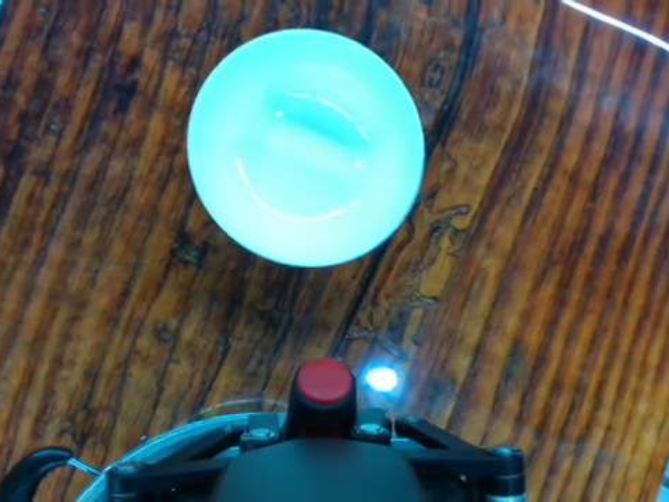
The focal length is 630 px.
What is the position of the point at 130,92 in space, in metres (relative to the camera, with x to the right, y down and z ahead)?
(-0.152, -0.117, 0.468)

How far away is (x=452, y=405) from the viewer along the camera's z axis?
500 millimetres

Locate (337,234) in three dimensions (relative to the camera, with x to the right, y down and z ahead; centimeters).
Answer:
(0.2, -1.1, 44.9)

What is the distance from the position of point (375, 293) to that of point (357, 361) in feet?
0.180

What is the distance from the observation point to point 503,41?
1.689ft

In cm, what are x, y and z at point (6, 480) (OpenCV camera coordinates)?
(-20.2, 14.1, 38.2)

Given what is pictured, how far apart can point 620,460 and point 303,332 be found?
0.283m

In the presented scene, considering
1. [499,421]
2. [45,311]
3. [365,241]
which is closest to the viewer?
[365,241]

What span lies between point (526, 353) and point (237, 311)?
0.766ft

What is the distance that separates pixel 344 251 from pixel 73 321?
0.680 feet

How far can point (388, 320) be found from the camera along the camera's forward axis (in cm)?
49.4

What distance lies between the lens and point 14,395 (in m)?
0.450

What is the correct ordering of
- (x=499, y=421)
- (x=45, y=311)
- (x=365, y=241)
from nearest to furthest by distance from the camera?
1. (x=365, y=241)
2. (x=45, y=311)
3. (x=499, y=421)

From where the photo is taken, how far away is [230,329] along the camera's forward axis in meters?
0.475

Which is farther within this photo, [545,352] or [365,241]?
[545,352]

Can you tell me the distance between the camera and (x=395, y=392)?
0.493 m

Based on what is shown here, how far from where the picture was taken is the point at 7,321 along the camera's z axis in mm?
450

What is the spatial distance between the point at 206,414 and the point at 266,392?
0.047 metres

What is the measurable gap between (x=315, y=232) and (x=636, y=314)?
10.97 inches

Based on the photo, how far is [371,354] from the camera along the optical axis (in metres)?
0.491

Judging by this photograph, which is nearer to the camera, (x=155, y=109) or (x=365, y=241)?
(x=365, y=241)

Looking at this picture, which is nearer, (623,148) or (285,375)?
(285,375)

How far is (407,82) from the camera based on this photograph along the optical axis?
1.647 feet
